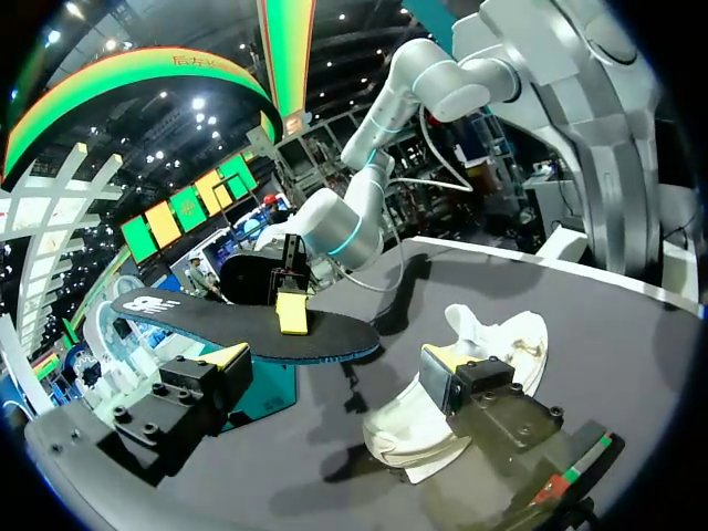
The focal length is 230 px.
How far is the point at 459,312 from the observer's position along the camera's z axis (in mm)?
201

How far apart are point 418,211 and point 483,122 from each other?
132.9 cm

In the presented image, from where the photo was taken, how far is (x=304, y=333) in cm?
18.2

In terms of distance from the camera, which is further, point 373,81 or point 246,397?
point 373,81

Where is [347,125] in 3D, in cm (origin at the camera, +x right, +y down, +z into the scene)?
(2.8, -145.4, 216.3)

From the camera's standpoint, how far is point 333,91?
4.812 meters

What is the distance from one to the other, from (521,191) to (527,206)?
14.8 cm

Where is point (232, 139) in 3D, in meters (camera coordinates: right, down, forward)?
(-3.052, -3.363, 5.195)

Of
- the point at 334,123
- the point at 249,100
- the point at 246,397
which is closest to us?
the point at 246,397

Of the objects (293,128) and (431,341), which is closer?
(431,341)

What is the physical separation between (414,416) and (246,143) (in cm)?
686.1

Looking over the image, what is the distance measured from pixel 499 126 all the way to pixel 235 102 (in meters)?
4.965

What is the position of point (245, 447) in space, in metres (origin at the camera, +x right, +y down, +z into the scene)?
(-0.212, 0.389, 0.347)

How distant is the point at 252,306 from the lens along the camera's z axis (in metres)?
0.213

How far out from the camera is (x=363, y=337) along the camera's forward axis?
19.2 centimetres

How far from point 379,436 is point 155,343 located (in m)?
6.271

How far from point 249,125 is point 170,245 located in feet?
12.345

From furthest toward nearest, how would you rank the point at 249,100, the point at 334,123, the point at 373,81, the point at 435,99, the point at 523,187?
1. the point at 373,81
2. the point at 249,100
3. the point at 334,123
4. the point at 523,187
5. the point at 435,99

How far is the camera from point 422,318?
0.499 m

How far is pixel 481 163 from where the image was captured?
2450mm

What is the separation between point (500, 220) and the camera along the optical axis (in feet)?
6.795

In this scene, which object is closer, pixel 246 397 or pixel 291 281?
pixel 291 281

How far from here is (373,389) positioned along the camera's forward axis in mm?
377
